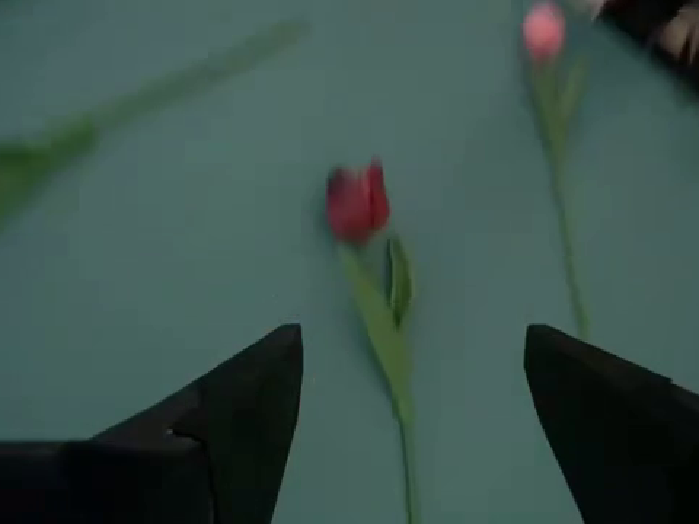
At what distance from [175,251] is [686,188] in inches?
17.35

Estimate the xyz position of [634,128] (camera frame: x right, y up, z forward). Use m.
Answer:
(0.265, 0.124, 0.423)

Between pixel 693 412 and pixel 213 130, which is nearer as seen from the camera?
pixel 693 412

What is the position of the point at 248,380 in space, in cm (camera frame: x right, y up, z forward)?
(-1.6, -1.9, 7.7)

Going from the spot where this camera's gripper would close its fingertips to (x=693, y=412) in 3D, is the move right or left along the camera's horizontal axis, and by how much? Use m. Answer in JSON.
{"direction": "right", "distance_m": 0.032}

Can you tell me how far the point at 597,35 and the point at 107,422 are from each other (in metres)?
0.523

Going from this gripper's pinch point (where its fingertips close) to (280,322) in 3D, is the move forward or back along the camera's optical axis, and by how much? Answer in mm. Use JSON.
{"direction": "forward", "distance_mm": 164}

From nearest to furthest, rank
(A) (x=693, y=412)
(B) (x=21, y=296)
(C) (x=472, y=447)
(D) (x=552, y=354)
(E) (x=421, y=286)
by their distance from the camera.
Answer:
(A) (x=693, y=412) < (D) (x=552, y=354) < (B) (x=21, y=296) < (C) (x=472, y=447) < (E) (x=421, y=286)

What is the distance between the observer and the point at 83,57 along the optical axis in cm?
29.6

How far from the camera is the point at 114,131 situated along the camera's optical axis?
0.936 ft

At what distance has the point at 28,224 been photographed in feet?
0.830

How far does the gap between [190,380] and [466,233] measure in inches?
8.04

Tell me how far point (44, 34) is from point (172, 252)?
159mm

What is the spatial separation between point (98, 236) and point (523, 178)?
11.79 inches

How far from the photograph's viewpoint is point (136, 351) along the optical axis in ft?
0.808

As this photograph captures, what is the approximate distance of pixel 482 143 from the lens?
0.369 m

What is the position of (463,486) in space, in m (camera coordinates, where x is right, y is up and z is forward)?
(0.067, -0.130, 0.268)

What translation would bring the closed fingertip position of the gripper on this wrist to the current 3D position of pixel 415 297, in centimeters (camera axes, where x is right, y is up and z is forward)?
(2.7, -0.3, 19.5)

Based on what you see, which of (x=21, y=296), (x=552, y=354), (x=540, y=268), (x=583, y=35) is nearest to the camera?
(x=552, y=354)

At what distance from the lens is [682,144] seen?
43.7 cm

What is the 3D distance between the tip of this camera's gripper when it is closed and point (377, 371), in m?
0.176

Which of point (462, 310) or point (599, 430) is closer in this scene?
point (599, 430)

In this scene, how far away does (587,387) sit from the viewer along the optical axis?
0.251 ft

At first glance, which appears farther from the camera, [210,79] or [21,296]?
[210,79]

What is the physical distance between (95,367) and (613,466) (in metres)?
0.237

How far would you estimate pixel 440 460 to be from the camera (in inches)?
10.61

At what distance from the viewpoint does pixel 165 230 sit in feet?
0.896
